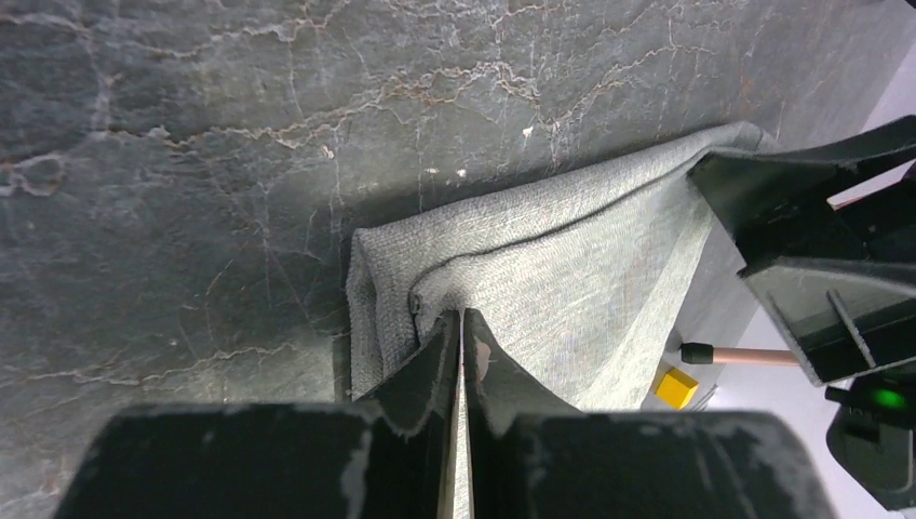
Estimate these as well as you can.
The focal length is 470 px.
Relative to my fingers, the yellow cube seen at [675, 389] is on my right.
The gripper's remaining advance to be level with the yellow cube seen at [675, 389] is 9.9 centimetres.
